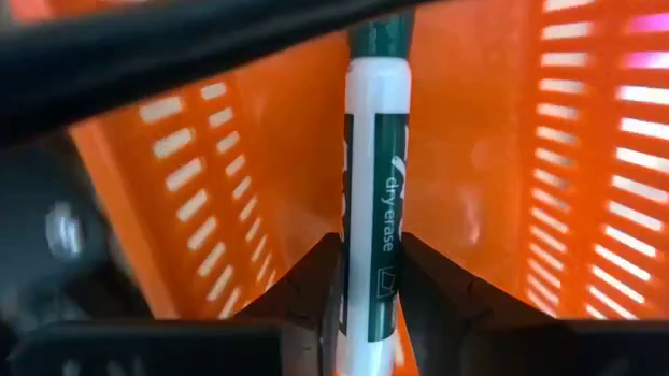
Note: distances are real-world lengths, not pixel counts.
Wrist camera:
Between point <148, 333> and point <295, 232>, the distance is 3.8in.
Between point <331, 72> and point <148, 333>, the nearer to the camera turns out to be point <148, 333>.
distance from point <432, 99> to point <454, 345> is roughly 3.1in
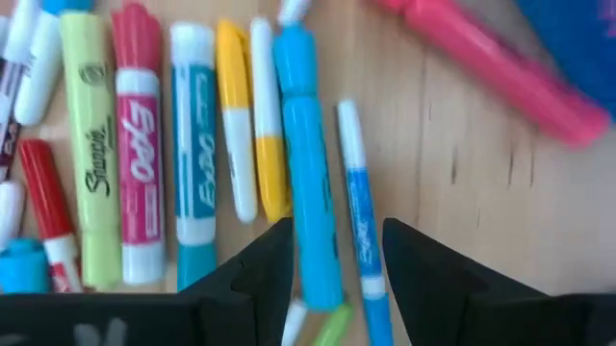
Between point <315, 62> and point <62, 87>, the distance is 4.7in.
distance from point <463, 234> to point <423, 52> is roughly 3.4in
